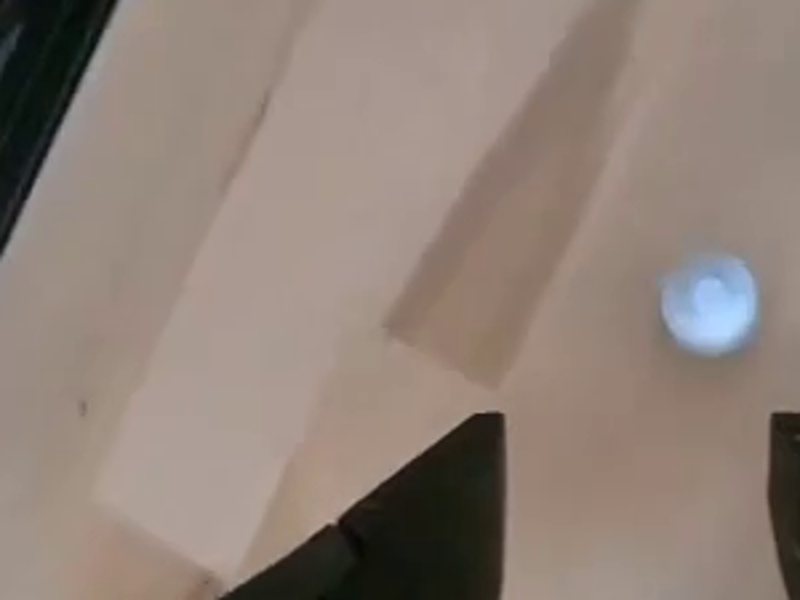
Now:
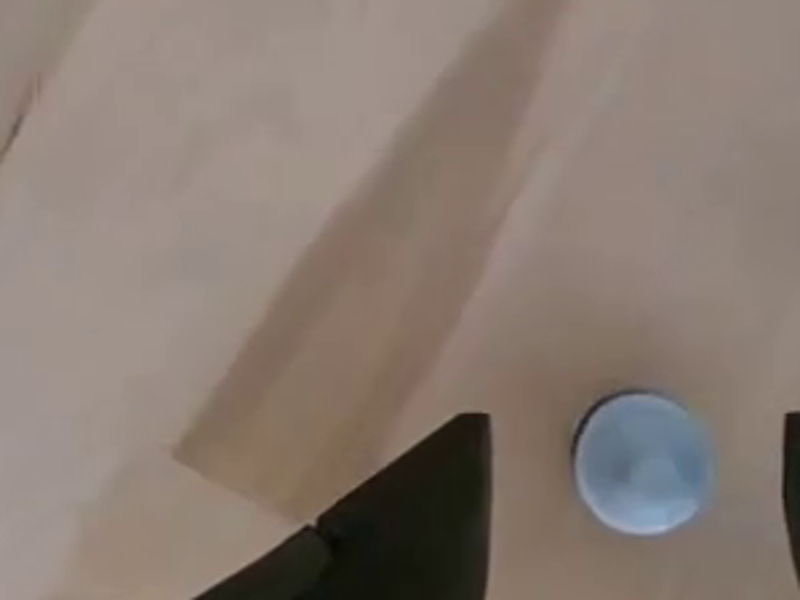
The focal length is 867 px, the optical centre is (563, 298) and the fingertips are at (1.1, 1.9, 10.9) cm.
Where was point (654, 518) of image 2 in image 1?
[723, 342]
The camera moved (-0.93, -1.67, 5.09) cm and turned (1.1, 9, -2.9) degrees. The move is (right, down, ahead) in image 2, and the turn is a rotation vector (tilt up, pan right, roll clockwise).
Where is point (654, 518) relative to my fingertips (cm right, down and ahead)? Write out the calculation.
Match in image 1: (723, 342)
Lens distortion: small
With the camera's turn undone = (723, 342) rotated by (-1.1, -9, 2.9) degrees = (582, 362)
Disparity in y = 362 - 518 = -156 px
Pixels from centre = 362 - 298 = 64 px
Depth = (focal length × move down - pixels from centre × move ahead) / disparity = (867 × (-1.67) - 64 × 5.09) / (-156) = (-1447.89 - 325.76) / (-156) = -1773.65 / (-156) = 11.4 cm
Right of the camera = (x - centre x) × depth / focal length = (654 - 563) × 11.4 / 867 = 1.2 cm
Down from the camera = (y - centre y) × depth / focal length = (518 - 298) × 11.4 / 867 = 2.9 cm
From the fingertips = (right, down, depth) - fingertips = (1.2, 2.9, 11.4) - (1.1, 1.9, 10.9) = (0.1, 1.0, 0.5) cm
Between the fingers? maybe
